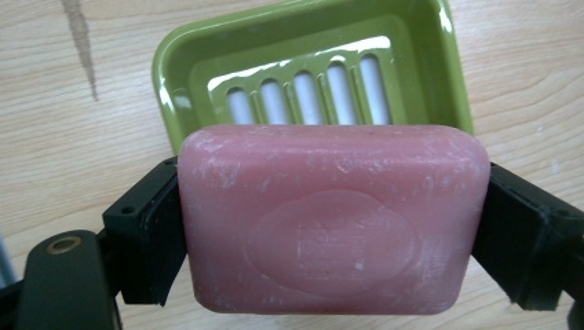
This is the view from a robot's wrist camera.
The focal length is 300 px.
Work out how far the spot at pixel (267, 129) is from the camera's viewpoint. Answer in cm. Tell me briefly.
Maybe 7.7 centimetres.
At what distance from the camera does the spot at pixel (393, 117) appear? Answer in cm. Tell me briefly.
About 15.7 centimetres.
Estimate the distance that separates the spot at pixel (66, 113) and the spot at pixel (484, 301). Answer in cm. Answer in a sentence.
They're about 25.8 centimetres apart.
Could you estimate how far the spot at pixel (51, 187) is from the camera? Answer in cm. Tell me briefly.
Around 15.7 centimetres.
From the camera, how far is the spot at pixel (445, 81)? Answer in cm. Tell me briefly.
About 13.3 centimetres from the camera.
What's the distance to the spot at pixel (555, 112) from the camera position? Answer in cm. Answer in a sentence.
That's 16.9 centimetres.
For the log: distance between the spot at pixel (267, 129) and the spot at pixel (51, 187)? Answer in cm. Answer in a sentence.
My estimate is 14.7 centimetres.
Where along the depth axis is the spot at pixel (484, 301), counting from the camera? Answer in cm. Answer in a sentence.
The depth is 17.8 centimetres.
